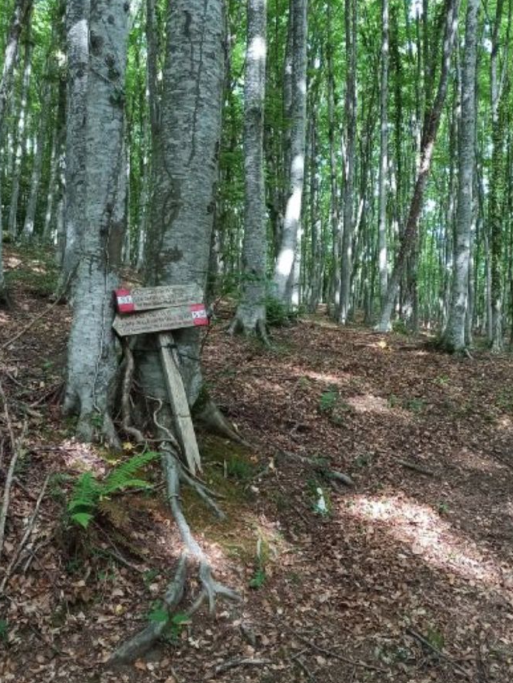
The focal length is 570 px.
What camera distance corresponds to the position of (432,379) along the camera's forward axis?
8.62m

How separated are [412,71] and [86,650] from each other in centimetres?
2042

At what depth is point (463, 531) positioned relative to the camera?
5044mm

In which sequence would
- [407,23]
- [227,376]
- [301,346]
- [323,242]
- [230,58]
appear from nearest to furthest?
1. [227,376]
2. [301,346]
3. [230,58]
4. [407,23]
5. [323,242]

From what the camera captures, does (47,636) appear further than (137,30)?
No

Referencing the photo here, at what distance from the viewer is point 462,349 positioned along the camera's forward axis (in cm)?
1061

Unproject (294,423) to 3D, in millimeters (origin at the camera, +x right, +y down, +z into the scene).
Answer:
(423, 910, 6267)

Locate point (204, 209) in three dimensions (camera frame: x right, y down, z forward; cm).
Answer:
(-42, -109, 477)

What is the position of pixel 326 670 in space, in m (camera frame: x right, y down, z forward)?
(0.43, 2.01, 3.43)

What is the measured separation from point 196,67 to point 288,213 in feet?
21.9

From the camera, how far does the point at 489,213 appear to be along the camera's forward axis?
16408 millimetres

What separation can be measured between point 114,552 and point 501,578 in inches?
121

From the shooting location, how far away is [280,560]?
4.18 m

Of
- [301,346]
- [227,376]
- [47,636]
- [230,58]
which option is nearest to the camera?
[47,636]

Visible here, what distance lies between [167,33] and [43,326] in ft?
14.3

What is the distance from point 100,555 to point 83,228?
2.41 m

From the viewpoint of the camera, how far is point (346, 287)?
16.5 meters

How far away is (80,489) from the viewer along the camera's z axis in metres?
3.59

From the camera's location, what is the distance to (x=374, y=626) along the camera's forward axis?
381 cm

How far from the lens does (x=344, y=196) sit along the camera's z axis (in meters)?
15.8

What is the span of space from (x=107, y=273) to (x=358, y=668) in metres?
3.28

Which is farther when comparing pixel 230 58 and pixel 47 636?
pixel 230 58

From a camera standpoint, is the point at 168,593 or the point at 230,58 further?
the point at 230,58
